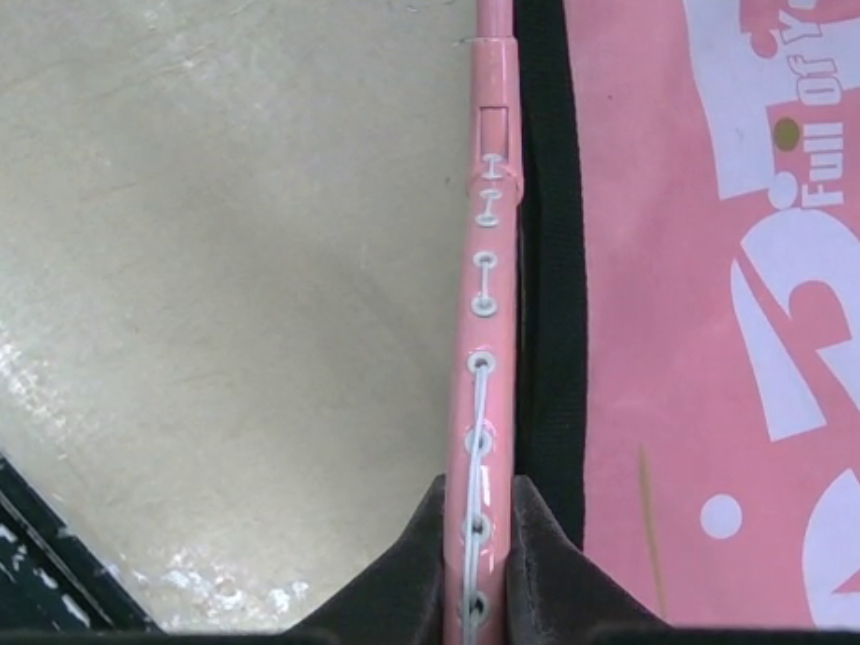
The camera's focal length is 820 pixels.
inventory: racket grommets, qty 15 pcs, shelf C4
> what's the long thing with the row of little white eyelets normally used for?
hitting a shuttlecock or ball
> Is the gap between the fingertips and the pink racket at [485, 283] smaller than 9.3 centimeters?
Yes.
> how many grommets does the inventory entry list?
15 pcs
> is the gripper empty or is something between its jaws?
something is between its jaws
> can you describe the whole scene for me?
a pink racket frame seen edge-on runs down the middle of the view, with its lower end between two dark gripper jaws. to the right there's pink material with big white lettering and a black edge. the left side is mostly a plain beige surface with some shiny reflections.
